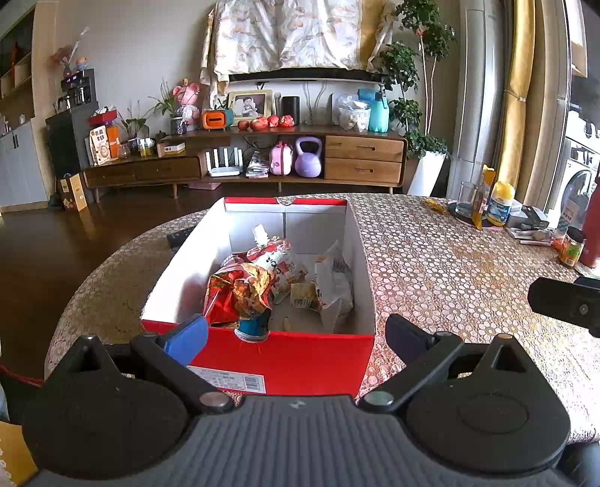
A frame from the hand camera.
the snacks at x=240, y=289 ↔ the bench at x=450, y=270 distance ... 37.0 cm
distant one of the bench at x=450, y=270, the snacks at x=240, y=289 ... the bench
sensor-to-surface at x=443, y=364 distance ... 7.3 cm
farthest of the surface at x=149, y=344 and the surface at x=88, y=290 ... the surface at x=88, y=290
farther one between the surface at x=426, y=44 and the surface at x=346, y=387 ... the surface at x=426, y=44
Euclidean distance the surface at x=88, y=290 to the surface at x=426, y=44 ... 198.9 cm
